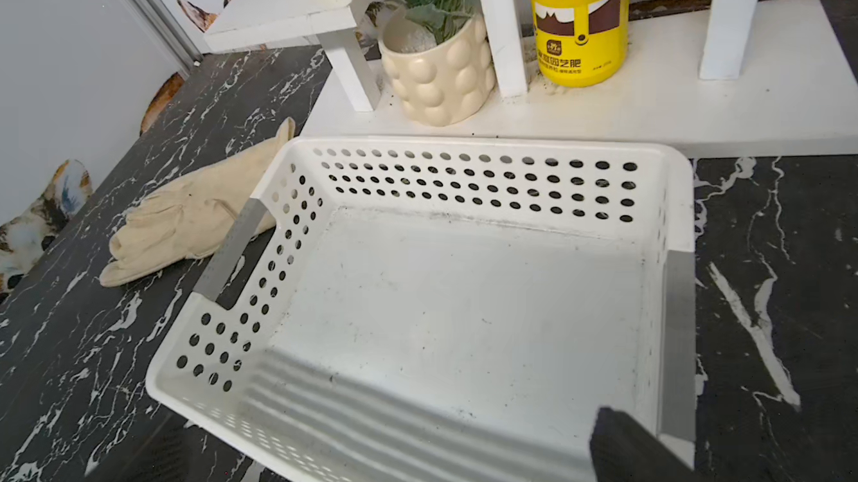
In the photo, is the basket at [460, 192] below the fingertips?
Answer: No.
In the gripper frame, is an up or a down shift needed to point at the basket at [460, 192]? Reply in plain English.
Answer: The gripper should go down.
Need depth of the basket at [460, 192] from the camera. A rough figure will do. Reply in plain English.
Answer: The depth is 35 cm.
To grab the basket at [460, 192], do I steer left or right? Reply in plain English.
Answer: Right for the basket at [460, 192].
